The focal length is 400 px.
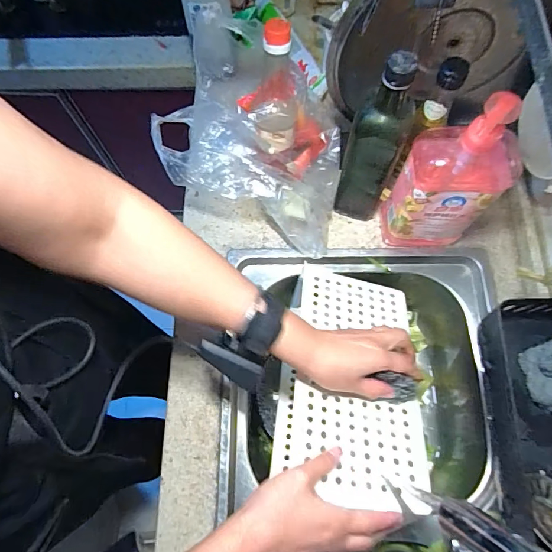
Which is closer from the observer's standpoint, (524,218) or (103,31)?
(524,218)

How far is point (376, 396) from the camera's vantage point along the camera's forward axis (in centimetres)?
46.0

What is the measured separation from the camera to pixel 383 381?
467 millimetres

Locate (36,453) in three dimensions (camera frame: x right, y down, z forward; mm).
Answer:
(-183, 135, 308)

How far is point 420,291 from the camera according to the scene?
2.387ft

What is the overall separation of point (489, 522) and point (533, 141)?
1.443ft

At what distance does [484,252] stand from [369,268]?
0.185 m

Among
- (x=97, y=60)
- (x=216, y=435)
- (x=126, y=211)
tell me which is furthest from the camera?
(x=97, y=60)

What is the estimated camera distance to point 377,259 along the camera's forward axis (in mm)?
639

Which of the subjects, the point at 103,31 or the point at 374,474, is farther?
the point at 103,31

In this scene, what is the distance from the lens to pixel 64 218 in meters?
0.272

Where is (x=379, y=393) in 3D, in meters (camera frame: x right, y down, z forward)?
(0.118, 0.134, 0.460)

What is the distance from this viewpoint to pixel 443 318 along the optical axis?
2.331 ft

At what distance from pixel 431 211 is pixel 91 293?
0.438 m

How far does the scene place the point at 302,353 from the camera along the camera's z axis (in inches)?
16.21

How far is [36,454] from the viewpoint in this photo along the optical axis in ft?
1.014

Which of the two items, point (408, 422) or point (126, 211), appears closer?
point (126, 211)

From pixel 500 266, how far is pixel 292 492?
47.8 centimetres

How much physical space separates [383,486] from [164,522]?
29.3cm

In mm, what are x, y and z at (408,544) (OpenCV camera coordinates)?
(177, 357, 538)

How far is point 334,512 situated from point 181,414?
0.269 metres

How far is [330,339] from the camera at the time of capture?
0.437 meters

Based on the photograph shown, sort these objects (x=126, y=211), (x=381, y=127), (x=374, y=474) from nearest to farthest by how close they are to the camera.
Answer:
1. (x=126, y=211)
2. (x=374, y=474)
3. (x=381, y=127)
